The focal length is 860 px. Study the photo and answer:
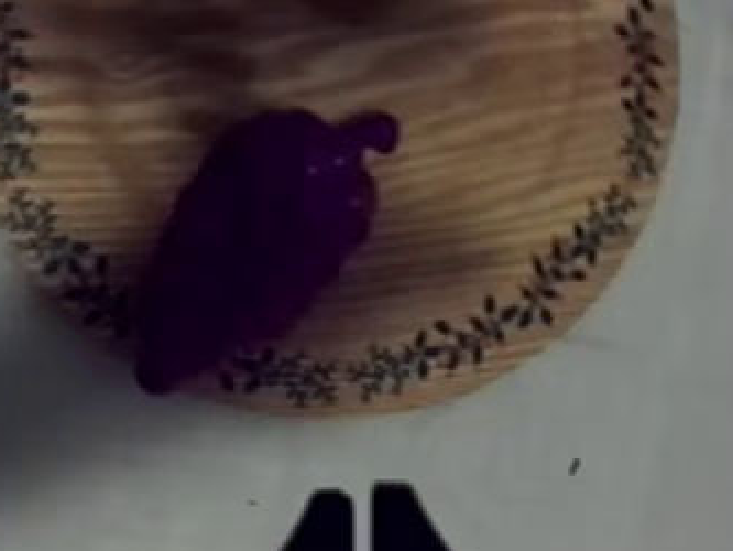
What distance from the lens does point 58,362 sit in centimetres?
31.3

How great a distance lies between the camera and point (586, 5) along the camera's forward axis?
34.5 cm

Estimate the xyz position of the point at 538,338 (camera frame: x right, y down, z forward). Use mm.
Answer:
(71, 26, 350)

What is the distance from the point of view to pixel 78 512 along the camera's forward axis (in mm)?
321

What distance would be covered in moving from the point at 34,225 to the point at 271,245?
9.3 cm

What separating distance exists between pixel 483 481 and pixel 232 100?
0.192m

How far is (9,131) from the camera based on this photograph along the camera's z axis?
0.293m

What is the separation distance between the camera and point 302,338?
328mm

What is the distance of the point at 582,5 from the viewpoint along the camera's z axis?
0.345 m

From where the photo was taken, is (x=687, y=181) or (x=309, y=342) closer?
(x=309, y=342)

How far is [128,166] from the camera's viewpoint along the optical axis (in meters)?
0.308

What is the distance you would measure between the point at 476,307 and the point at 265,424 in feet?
0.318

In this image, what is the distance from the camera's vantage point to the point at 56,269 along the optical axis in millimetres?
301

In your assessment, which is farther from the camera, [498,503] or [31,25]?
[498,503]

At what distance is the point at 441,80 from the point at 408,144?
1.17 inches

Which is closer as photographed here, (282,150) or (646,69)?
(282,150)

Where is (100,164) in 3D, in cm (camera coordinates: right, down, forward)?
(-9.9, -4.2, 30.5)

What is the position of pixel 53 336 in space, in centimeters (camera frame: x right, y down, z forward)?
(-11.9, 2.2, 31.1)

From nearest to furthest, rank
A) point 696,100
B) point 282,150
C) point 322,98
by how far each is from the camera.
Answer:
point 282,150
point 322,98
point 696,100

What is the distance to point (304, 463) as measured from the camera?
1.125ft

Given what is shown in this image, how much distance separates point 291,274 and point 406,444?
107mm

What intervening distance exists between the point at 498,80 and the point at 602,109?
47 mm

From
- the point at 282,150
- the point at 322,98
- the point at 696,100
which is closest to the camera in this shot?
the point at 282,150
